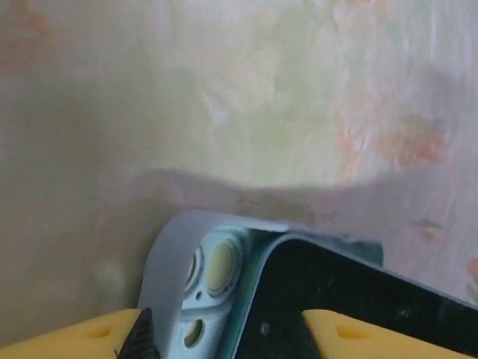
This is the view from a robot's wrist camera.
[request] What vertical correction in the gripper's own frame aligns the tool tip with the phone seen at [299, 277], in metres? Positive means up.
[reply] -0.022
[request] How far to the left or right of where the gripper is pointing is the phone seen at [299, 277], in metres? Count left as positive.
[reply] -0.022
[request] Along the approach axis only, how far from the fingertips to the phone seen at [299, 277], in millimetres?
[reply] 32
